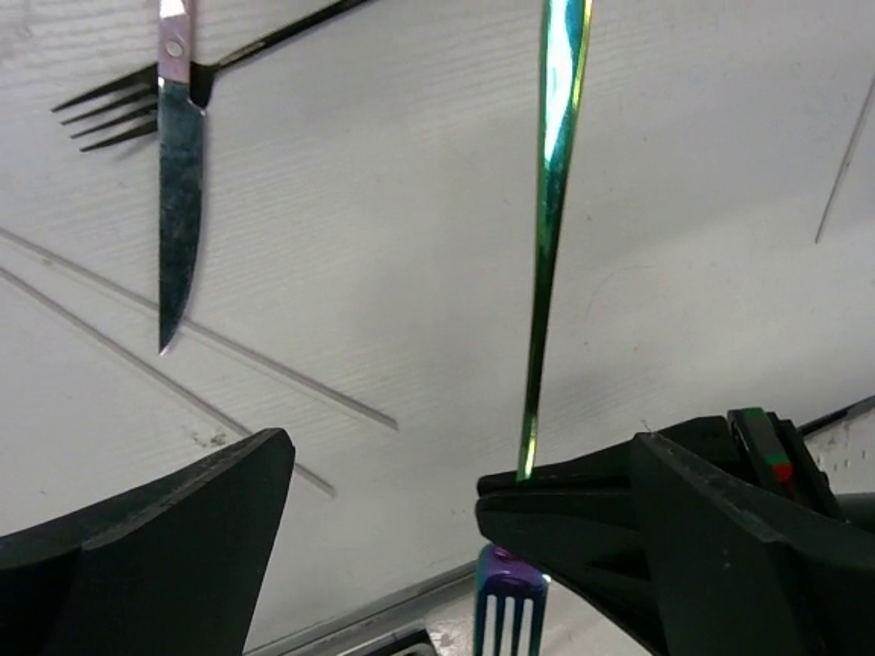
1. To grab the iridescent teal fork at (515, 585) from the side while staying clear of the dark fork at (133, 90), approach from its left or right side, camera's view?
Right
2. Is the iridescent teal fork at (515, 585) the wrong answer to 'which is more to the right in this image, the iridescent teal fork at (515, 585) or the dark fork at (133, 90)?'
No
